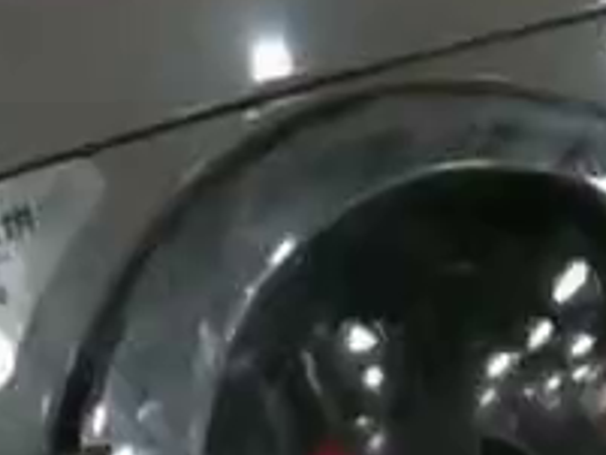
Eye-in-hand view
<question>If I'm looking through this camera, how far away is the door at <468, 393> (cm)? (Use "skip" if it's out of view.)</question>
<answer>67.8 centimeters.</answer>
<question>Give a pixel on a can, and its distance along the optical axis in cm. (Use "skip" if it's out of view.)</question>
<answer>skip</answer>
